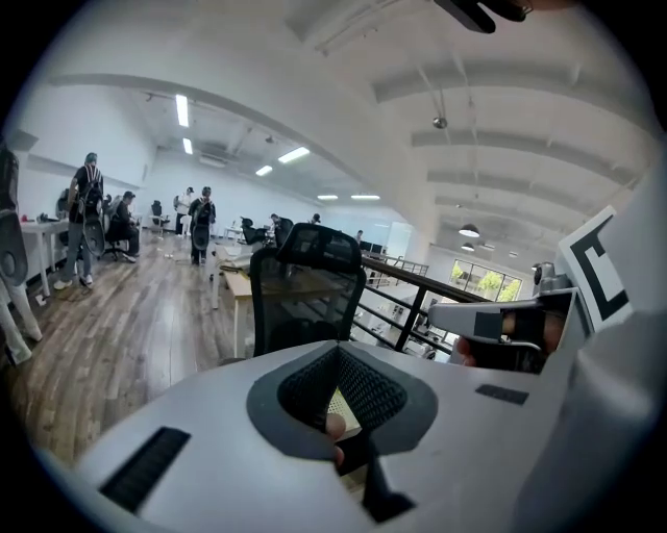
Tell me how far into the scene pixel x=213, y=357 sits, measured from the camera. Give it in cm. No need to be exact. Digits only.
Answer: 104
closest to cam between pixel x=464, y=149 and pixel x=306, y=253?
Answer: pixel x=306, y=253
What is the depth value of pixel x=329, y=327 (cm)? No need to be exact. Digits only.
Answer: 73
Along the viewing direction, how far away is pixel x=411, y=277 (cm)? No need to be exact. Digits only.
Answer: 108
